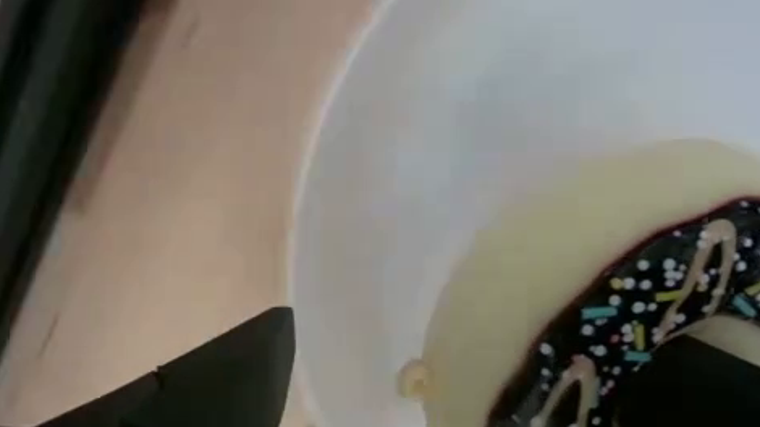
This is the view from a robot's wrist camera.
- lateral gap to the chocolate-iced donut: 0.050 m right
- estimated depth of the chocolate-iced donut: 0.090 m
